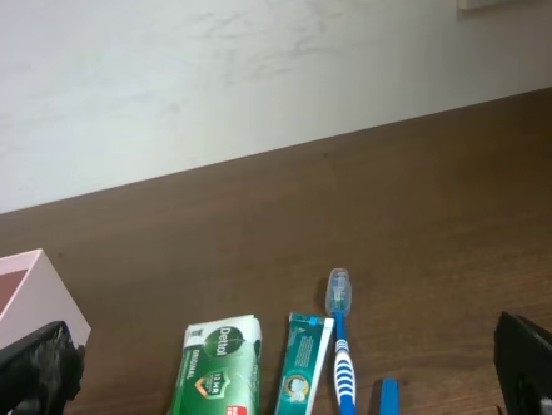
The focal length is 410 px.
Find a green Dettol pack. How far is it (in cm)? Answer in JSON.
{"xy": [217, 391], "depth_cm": 24.5}
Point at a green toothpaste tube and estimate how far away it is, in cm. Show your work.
Location: (309, 332)
Edge pixels: (284, 366), (321, 372)
Size in pixels = √((321 - 284)² + (372 - 366)²) = 37 px
Actual size ≈ 2.4 cm
Depth = focal length · actual size / size in pixels = 410 · 2.4 / 37 = 26.6 cm
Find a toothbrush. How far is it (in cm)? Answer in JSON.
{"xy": [339, 288], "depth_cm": 31.2}
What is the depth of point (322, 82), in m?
0.59
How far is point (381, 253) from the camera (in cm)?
37.1
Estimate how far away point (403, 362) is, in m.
0.27
